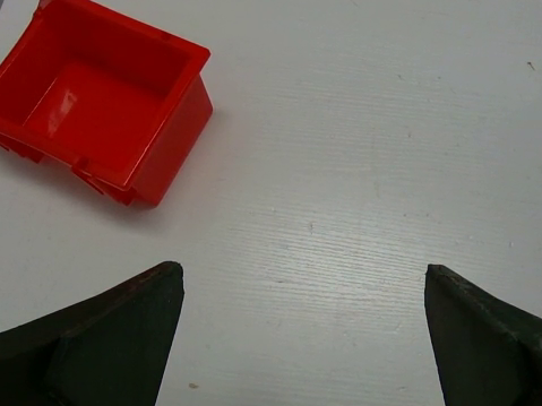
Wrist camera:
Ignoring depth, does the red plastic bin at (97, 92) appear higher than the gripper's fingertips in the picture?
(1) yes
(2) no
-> 1
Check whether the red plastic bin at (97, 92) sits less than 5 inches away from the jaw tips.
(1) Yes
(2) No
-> 2
